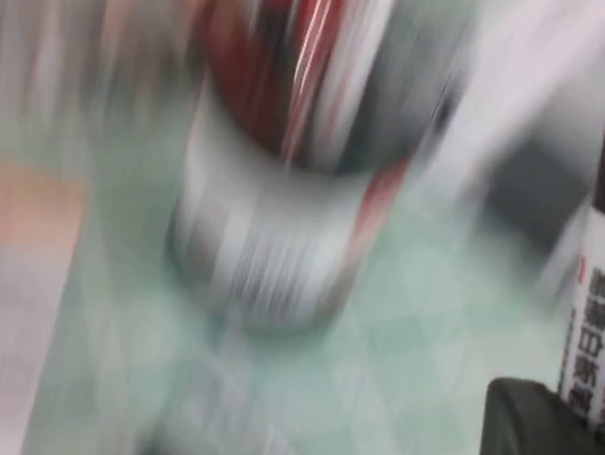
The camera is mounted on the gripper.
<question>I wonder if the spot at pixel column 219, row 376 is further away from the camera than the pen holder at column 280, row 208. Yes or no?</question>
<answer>yes</answer>
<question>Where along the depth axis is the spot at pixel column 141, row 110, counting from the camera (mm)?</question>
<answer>approx. 401 mm</answer>
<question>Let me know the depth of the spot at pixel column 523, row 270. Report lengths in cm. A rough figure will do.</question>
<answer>approx. 41 cm</answer>
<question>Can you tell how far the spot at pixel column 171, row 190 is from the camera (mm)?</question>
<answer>approx. 380 mm</answer>
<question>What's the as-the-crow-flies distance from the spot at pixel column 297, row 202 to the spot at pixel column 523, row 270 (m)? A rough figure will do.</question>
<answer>approx. 0.17 m</answer>
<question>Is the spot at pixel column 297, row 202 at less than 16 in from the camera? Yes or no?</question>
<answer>yes</answer>
